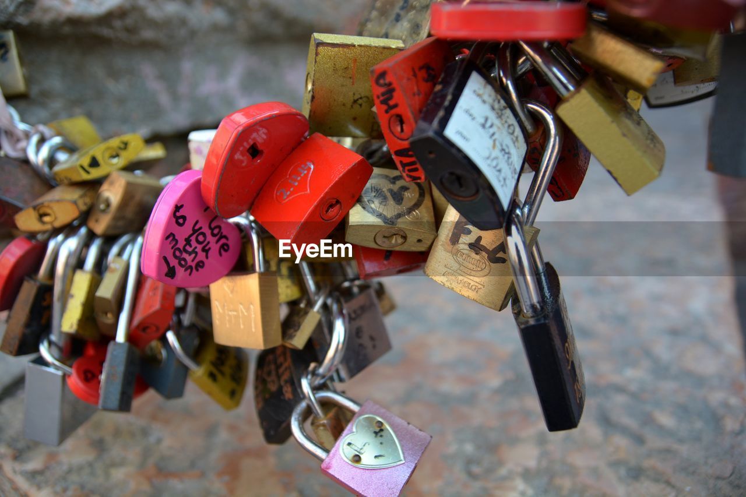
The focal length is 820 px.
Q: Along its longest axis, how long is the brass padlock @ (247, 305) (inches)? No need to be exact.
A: 2 inches or so.
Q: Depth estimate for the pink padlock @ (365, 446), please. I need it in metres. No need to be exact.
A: Roughly 0.31 metres.
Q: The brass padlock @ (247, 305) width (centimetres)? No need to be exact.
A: Close to 3 centimetres.
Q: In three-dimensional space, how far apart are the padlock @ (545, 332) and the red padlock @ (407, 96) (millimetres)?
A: My estimate is 89 millimetres.
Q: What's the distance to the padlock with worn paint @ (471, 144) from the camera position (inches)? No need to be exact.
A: Roughly 10 inches.
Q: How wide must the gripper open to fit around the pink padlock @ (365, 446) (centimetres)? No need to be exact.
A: I'd say 3 centimetres.
